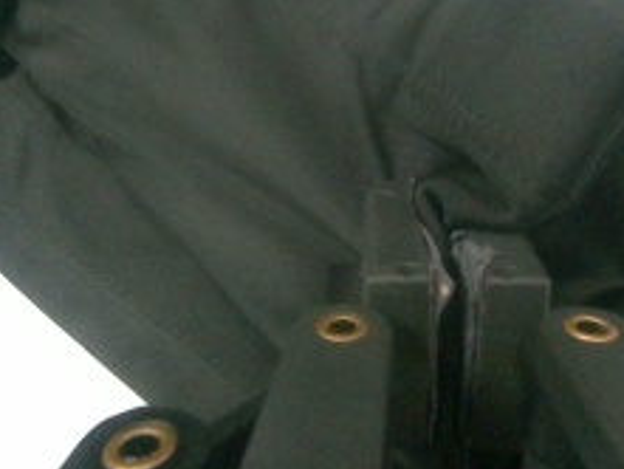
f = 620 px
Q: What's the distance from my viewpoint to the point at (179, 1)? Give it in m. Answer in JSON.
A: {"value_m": 0.146}
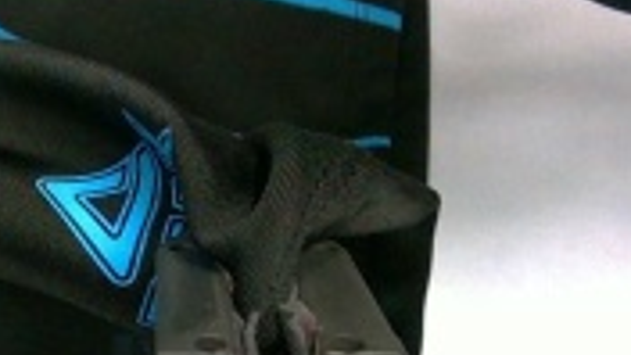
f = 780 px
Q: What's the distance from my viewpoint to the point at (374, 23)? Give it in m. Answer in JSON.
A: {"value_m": 0.266}
